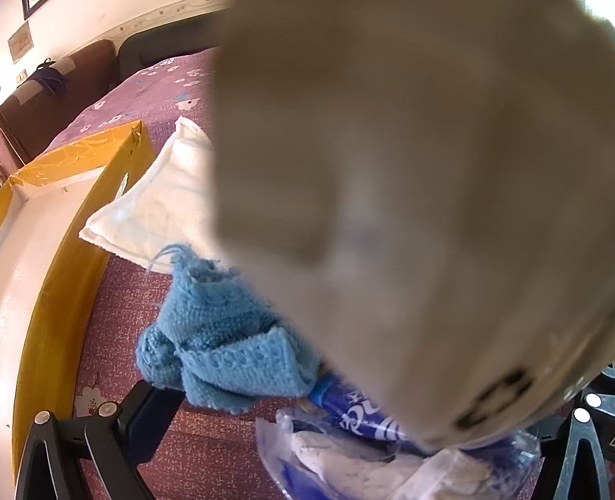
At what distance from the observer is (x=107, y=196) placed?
13.8cm

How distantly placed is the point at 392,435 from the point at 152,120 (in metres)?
0.34

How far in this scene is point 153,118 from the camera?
0.837 ft

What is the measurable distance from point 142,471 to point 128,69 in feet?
5.72

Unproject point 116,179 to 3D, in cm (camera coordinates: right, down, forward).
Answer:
(-12.5, -4.9, 14.7)

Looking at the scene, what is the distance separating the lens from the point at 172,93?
0.32 metres

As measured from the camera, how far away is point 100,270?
131 millimetres

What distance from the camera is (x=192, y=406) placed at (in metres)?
0.10

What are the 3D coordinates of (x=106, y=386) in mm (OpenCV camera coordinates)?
(-99, 65, 96)

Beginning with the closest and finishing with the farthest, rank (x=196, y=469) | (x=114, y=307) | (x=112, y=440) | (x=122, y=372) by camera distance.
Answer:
(x=112, y=440), (x=196, y=469), (x=122, y=372), (x=114, y=307)

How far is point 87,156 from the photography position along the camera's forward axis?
182mm

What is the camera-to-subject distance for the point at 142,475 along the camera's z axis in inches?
2.85

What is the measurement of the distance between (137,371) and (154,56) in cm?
163.8

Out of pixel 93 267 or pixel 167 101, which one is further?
pixel 167 101

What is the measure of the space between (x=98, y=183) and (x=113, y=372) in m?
0.11

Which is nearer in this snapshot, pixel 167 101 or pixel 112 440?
pixel 112 440

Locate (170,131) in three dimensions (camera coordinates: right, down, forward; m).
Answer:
(-0.134, -0.118, 0.228)

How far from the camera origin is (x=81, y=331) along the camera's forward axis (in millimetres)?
109

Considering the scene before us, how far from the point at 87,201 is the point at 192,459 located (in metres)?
0.14

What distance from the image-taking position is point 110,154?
184mm

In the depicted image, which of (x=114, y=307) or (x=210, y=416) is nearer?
(x=210, y=416)

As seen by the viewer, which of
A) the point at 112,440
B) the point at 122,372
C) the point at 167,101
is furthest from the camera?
the point at 167,101

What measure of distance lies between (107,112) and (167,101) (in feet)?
0.46
